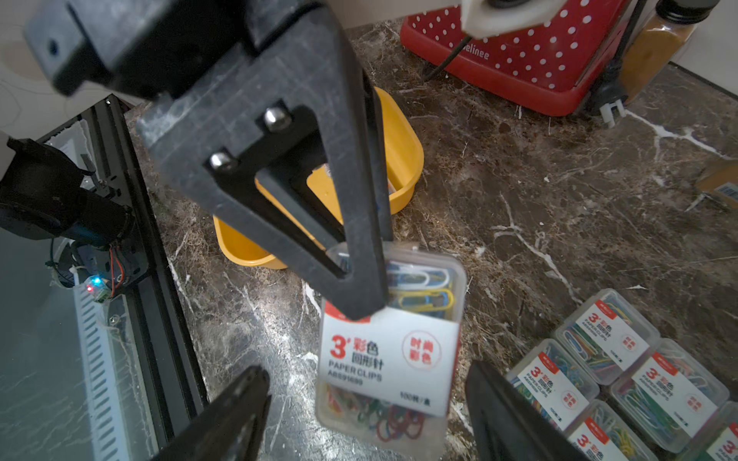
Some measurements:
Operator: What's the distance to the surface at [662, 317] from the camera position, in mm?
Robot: About 250 mm.
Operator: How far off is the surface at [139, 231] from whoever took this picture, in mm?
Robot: About 377 mm.
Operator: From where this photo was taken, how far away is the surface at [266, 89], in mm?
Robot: About 67 mm.
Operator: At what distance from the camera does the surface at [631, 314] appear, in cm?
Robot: About 23.5 cm.
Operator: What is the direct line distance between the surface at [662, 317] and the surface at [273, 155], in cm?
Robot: About 37.3 cm.
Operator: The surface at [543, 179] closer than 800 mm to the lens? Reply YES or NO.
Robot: YES.
